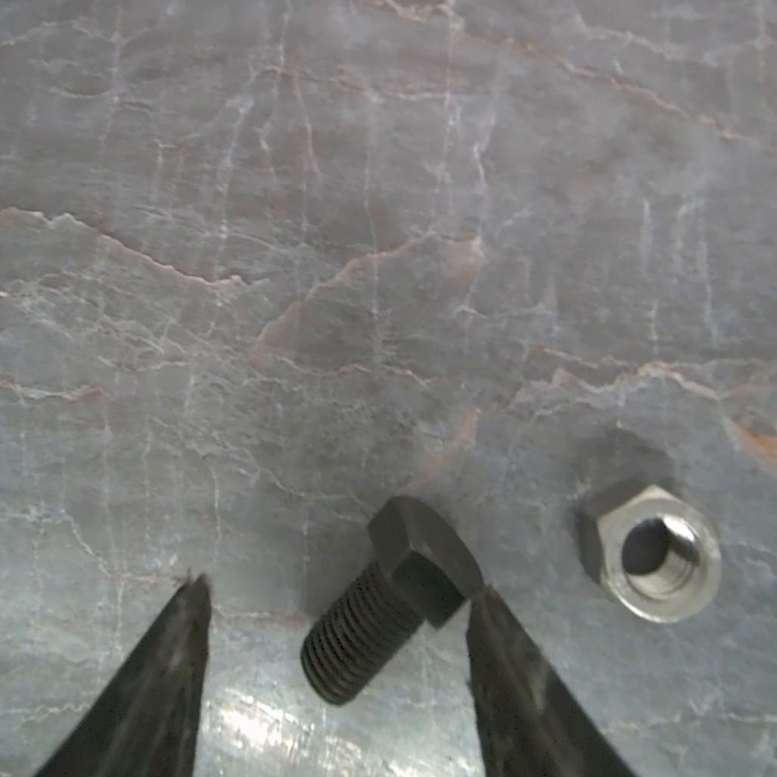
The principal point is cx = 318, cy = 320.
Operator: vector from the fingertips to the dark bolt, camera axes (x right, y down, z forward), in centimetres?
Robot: (1.7, -0.3, 0.5)
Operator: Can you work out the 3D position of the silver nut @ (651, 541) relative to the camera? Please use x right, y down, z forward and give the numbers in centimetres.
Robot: (7.1, 4.7, 11.4)
